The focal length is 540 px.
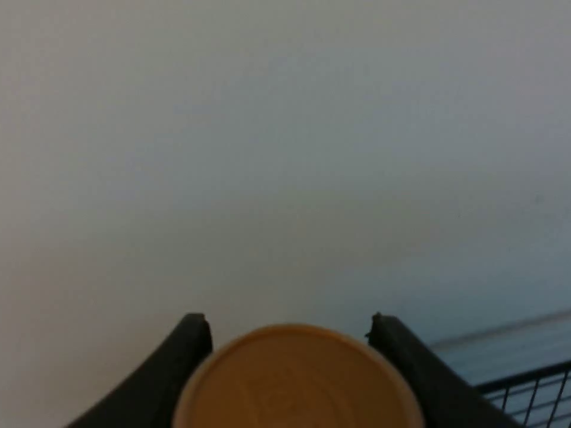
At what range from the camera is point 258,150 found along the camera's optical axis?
0.560ft

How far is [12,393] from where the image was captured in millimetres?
205

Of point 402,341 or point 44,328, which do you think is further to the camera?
point 44,328

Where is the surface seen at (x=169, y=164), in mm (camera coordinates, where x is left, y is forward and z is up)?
(36, 166, 15)

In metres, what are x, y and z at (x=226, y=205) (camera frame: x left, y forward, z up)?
(0.020, 0.180, 0.003)

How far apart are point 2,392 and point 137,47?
0.143m

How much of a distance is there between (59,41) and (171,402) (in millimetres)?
102

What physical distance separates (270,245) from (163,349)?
101 millimetres

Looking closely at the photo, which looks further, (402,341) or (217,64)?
(217,64)

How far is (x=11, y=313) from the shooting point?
182 millimetres

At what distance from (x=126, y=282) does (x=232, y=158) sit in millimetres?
60

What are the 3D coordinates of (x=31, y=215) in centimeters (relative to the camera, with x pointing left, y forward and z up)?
(7.7, 16.3, 0.0)

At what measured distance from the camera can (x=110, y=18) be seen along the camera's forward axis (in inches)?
5.41

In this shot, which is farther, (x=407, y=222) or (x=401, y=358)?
(x=407, y=222)

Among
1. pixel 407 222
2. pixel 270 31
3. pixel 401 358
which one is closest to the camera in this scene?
pixel 401 358

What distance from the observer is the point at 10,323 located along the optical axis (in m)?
0.184

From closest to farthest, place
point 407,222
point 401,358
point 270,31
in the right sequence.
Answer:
point 401,358 < point 270,31 < point 407,222

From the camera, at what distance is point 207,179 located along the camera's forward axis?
17.2 cm

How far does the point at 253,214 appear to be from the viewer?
0.185 metres

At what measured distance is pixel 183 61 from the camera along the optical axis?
0.149m

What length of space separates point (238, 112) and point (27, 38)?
59 millimetres

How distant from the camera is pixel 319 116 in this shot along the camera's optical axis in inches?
6.71
